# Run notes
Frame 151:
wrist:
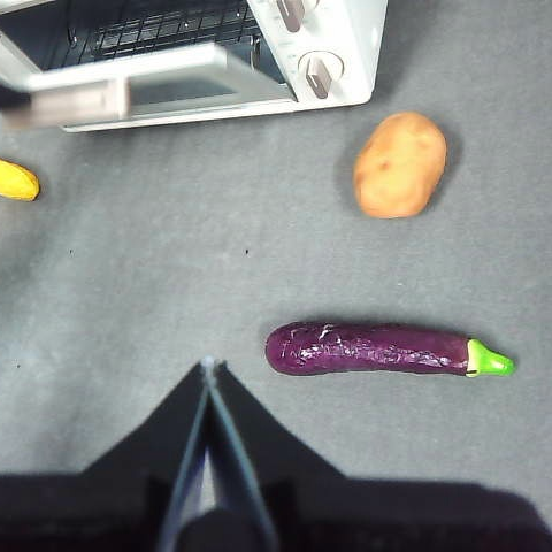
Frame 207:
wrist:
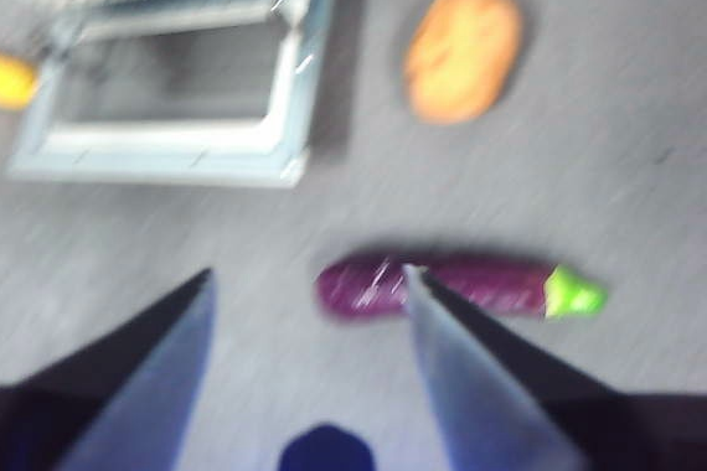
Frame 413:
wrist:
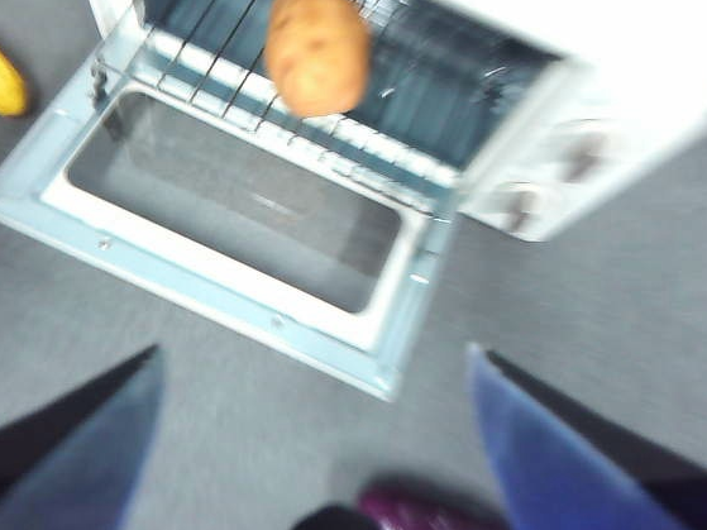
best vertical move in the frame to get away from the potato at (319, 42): down
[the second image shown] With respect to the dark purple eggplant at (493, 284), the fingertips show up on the left side of the frame.
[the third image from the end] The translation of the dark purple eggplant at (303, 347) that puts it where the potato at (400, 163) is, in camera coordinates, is 7.5 cm right, 14.0 cm up and 0.5 cm forward.
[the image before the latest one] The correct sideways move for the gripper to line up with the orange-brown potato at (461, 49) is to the right.
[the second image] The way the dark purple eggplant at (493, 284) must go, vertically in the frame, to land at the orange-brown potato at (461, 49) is up.
